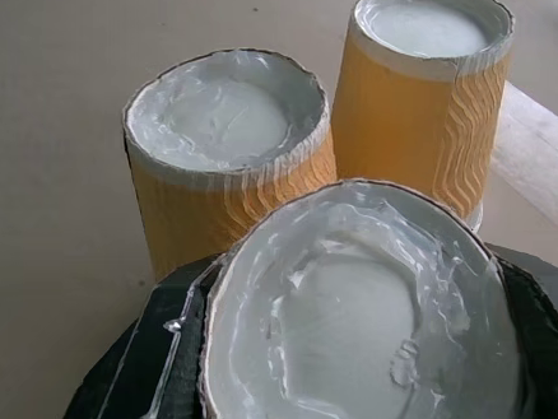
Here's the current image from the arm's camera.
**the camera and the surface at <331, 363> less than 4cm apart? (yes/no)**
no

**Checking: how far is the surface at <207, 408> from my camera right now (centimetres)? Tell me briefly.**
From the lens, the surface at <207, 408> is about 6.7cm away.

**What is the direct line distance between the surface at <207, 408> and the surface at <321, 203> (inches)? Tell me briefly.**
The distance from the surface at <207, 408> to the surface at <321, 203> is 1.5in.

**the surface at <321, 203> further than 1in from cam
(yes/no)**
yes

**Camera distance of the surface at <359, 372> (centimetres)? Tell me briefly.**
The distance between the lens and the surface at <359, 372> is 7.1cm.

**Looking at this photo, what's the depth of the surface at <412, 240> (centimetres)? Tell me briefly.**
The surface at <412, 240> has a depth from the camera of 8.2cm.

